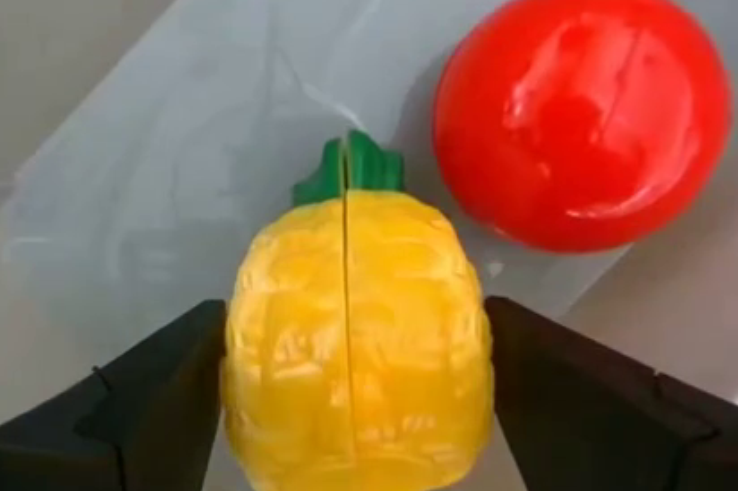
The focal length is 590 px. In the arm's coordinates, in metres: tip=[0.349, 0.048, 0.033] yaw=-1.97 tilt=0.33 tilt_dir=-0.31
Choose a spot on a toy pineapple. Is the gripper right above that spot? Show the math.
Toy pineapple: at (351, 346)
Where the gripper would land: (355, 321)
Offset right in the image ~ -0.002 m
Offset up in the image ~ 0.000 m
Image right, in the arm's axes = (cos(yaw), sin(yaw)) = (cos(-1.97), sin(-1.97)) = (-0.389, -0.921)
Image up, in the arm's axes = (-sin(yaw), cos(yaw)) = (0.921, -0.389)
Move = offset right * image right + offset up * image up = -0.002 * (-0.389, -0.921) + 0.000 * (0.921, -0.389) = (0.001, 0.002) m
New position = tip + move = (0.349, 0.048) + (0.001, 0.002) = (0.350, 0.050) m
Length of the move = sqrt(0.001**2 + 0.002**2) = 0.002 m
Lined up (within 0.02 m)? 0.002 < 0.02, so yes
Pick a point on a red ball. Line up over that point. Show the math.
Red ball: at (581, 110)
Where the gripper would land: (355, 321)
Offset right in the image ~ 0.038 m
Offset up in the image ~ 0.038 m
Image right, in the arm's axes = (cos(yaw), sin(yaw)) = (cos(-1.97), sin(-1.97)) = (-0.389, -0.921)
Image up, in the arm's axes = (-sin(yaw), cos(yaw)) = (0.921, -0.389)
Move = offset right * image right + offset up * image up = 0.038 * (-0.389, -0.921) + 0.038 * (0.921, -0.389) = (0.020, -0.050) m
New position = tip + move = (0.349, 0.048) + (0.020, -0.050) = (0.369, -0.002) m
Length of the move = sqrt(0.020**2 + (-0.050)**2) = 0.054 m
Lined up already (within 0.02 m)? 0.054 >= 0.02, so no
